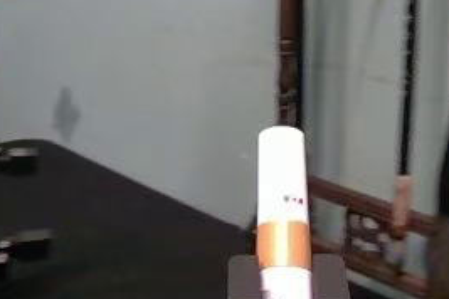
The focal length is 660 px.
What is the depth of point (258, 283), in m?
0.150
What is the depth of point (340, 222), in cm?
52.5
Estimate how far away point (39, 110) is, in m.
0.914
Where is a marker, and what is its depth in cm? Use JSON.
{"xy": [283, 227], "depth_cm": 16.5}
